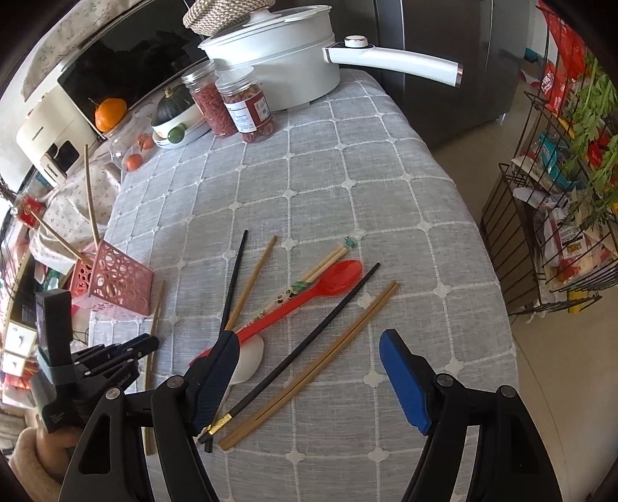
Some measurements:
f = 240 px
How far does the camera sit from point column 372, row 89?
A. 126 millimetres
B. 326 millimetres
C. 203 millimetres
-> B. 326 millimetres
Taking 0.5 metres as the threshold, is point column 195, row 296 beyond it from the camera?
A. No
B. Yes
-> A. No
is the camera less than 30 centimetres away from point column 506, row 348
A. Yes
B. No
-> A. Yes
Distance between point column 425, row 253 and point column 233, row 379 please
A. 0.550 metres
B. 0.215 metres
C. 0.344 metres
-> B. 0.215 metres
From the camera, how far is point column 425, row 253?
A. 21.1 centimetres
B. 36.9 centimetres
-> A. 21.1 centimetres
